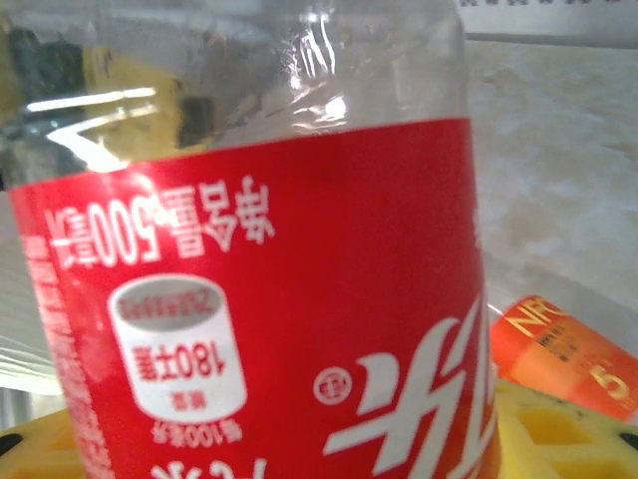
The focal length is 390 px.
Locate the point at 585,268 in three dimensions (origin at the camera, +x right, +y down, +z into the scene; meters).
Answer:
(0.191, 0.018, 0.278)

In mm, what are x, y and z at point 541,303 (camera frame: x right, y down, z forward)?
(132, 36, 231)

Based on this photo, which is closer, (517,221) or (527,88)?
(517,221)

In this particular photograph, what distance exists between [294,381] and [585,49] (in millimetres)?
477

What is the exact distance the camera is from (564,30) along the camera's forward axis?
0.404m

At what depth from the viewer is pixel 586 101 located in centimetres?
35.3

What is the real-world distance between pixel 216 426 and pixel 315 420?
12 mm

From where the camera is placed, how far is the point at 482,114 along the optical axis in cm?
40.3

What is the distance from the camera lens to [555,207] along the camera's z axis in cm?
31.3

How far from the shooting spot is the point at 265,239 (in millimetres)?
45

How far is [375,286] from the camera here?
0.049 m

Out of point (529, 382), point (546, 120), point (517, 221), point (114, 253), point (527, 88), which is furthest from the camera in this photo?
point (527, 88)

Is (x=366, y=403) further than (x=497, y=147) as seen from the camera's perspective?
No

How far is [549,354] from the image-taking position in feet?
0.682

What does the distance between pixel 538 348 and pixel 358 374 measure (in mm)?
204

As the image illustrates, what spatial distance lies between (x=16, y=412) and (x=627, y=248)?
0.688m

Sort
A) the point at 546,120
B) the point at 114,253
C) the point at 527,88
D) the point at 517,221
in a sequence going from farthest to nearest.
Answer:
the point at 527,88 > the point at 546,120 > the point at 517,221 > the point at 114,253

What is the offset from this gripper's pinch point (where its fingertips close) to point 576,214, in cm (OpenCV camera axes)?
(20.0, -5.8, 20.9)

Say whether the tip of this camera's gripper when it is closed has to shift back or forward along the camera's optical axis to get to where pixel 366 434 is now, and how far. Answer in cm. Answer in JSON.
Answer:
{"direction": "back", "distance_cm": 4.4}

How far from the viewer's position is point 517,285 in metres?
0.294

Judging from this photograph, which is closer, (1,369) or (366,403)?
(366,403)

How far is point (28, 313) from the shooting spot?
0.385m

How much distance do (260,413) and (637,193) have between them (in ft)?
1.144

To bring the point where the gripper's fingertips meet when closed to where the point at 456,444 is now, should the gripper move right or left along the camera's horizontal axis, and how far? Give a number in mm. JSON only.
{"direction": "right", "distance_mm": 18}

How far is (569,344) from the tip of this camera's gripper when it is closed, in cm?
17.7

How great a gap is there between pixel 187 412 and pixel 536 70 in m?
0.472

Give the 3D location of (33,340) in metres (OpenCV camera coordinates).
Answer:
(-0.293, 0.100, 0.398)
